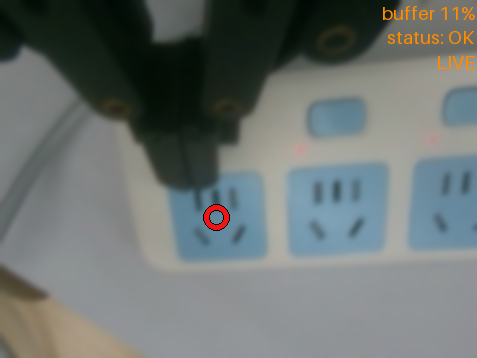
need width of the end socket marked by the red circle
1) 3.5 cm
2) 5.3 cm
1)
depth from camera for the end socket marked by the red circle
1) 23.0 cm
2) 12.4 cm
2)
